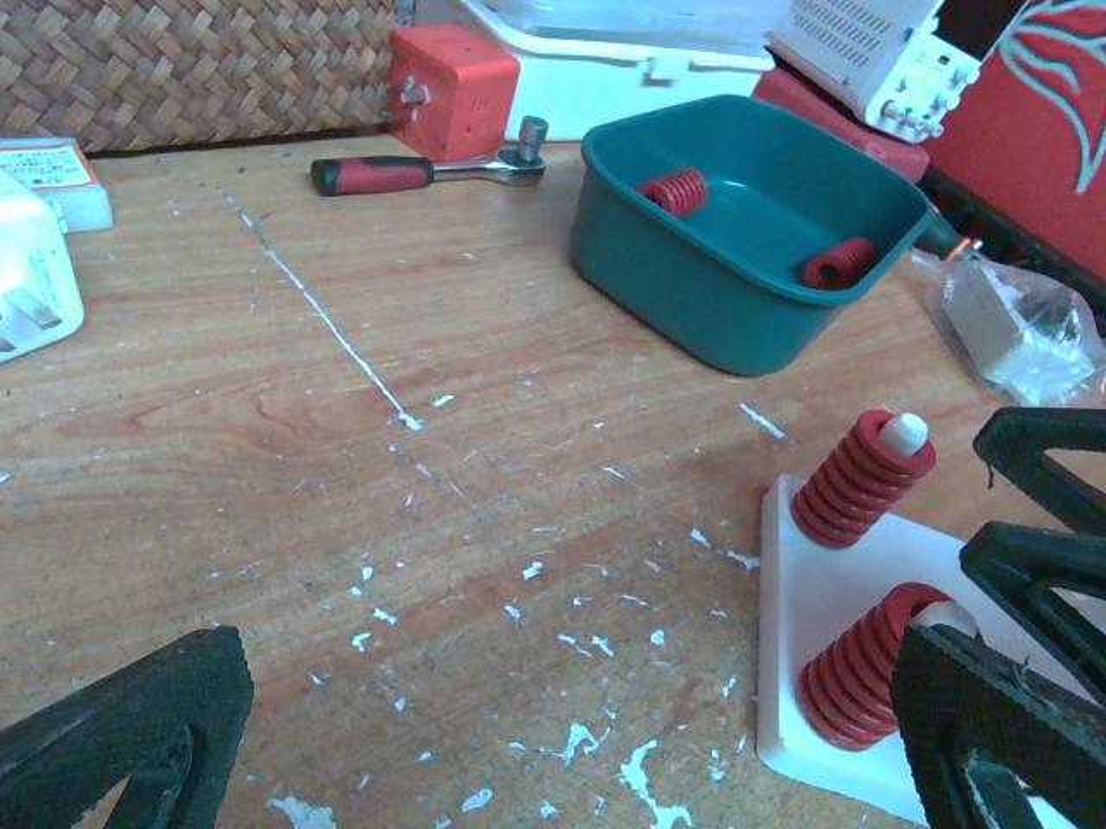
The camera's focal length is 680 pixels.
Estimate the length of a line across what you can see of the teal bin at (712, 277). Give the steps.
True size ≈ 16.1 cm
Edges: (595, 128), (851, 302)
Size in pixels = √((851 - 595)² + (302 - 128)²) = 310 px
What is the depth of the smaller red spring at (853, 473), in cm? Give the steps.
True size ≈ 2.8 cm
Edges: (833, 453), (888, 508)
Size in pixels = √((888 - 833)² + (508 - 453)²) = 78 px
Distance = focal length × true size / size in pixels = 680 × 2.8 / 78 = 24.4 cm
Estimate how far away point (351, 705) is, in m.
0.190
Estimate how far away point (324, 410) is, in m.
0.260
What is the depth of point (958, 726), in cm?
8.0
